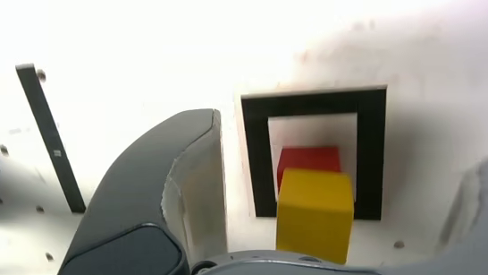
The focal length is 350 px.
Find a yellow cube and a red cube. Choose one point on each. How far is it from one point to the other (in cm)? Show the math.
Yellow cube: pixel (315, 210), depth: about 18.9 cm
Red cube: pixel (309, 162), depth: about 23.7 cm
Gap in the image plane: about 2.5 cm
Depth gap = 23.7 - 18.9 = 4.8 cm
Distance = sqrt(gap in the image plane^2 + depth gap^2) = sqrt(2.5^2 + 4.8^2) = 5.4 cm
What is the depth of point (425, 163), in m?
0.241
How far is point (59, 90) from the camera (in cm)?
29.4
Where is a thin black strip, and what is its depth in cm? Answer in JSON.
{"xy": [49, 136], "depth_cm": 31.8}
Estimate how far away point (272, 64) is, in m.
0.240
